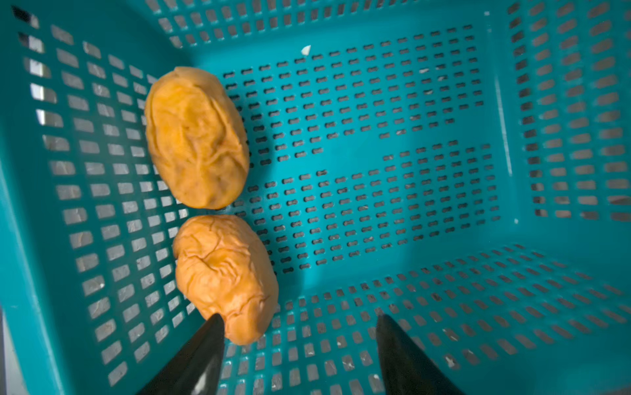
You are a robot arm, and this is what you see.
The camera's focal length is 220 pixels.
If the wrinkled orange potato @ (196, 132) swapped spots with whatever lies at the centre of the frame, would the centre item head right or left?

Left.

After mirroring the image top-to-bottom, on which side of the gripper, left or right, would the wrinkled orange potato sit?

Left.

